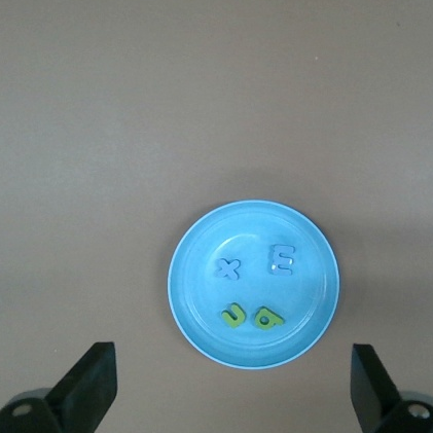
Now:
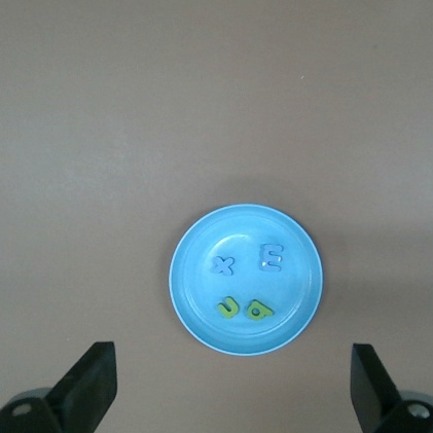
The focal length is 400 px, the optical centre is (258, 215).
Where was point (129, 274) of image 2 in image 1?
[123, 277]
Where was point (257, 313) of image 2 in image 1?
[266, 321]
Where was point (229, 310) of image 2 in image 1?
[235, 318]
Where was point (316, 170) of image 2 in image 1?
[331, 162]
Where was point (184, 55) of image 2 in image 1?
[184, 32]
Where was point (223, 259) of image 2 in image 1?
[228, 262]
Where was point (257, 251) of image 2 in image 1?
[266, 252]
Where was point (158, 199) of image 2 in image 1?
[156, 194]
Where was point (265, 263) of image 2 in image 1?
[275, 266]
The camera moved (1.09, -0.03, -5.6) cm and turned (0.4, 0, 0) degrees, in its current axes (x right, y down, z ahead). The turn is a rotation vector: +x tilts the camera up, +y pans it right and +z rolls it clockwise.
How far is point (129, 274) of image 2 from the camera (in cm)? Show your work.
Same point in image 1: (123, 277)
Lens distortion: small
Without the rotation = (123, 277) rotated by (-0.4, 0, 0) degrees = (123, 280)
Parallax in x = 123 - 129 = -6 px, too small to triangulate
Depth ≈ 53.8 cm
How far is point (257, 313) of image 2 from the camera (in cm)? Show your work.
Same point in image 1: (266, 321)
Lens distortion: small
Without the rotation = (266, 321) rotated by (-0.4, 0, 0) degrees = (266, 324)
Parallax in y = 324 - 313 = 11 px
Pixels from centre = 324 - 215 = 109 px
Depth = (focal length · move down - pixels from centre · move ahead) / parallax = (400 · (-0.03) - 109 · (-5.6)) / 11 = (-12 - (-610.4)) / 11 = 598.4 / 11 = 54.4 cm
